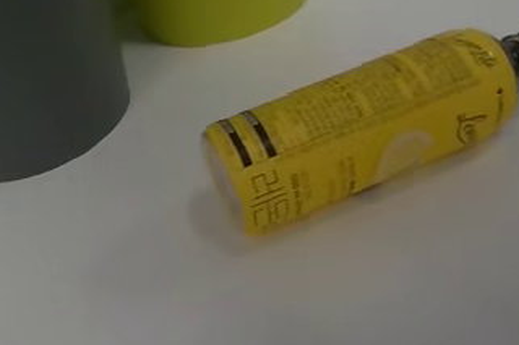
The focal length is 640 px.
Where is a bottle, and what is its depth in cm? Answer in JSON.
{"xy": [368, 133], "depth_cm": 32.1}
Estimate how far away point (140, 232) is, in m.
0.383
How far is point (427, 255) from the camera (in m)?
0.312
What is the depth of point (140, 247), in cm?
37.3
